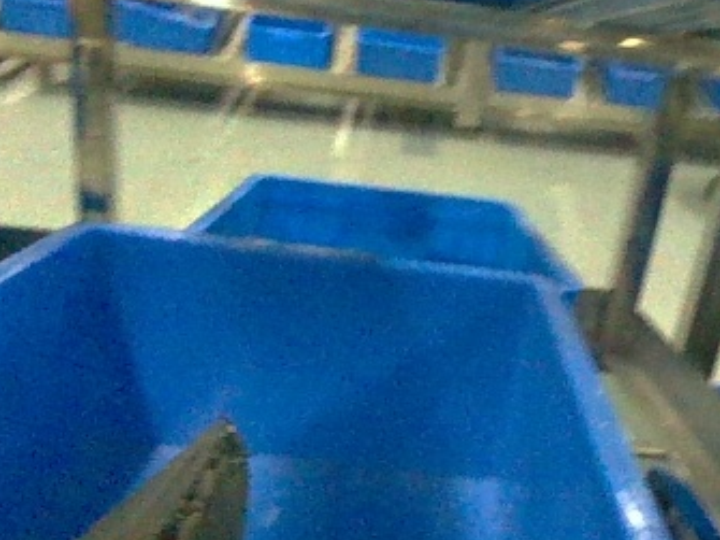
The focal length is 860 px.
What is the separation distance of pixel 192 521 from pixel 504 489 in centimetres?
57.7

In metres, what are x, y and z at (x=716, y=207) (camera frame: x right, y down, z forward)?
(0.422, -0.074, 0.968)

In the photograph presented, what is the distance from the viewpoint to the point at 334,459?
2.227 feet

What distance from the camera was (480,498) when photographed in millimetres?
642

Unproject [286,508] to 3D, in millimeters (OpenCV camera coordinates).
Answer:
(-49, 169, 620)

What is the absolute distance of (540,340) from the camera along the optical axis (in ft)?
1.849

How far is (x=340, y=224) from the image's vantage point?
1057 mm

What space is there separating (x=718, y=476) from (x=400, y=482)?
0.320 m

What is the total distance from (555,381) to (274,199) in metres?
0.603

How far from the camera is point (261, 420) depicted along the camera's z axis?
0.679 metres

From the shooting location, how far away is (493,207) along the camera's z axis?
1.062 metres

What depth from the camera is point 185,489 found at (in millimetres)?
86

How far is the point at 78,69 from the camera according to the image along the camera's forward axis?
0.980 meters

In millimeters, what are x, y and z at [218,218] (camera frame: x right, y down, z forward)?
(-128, -48, 828)

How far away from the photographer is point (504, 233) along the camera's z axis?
1.018 m
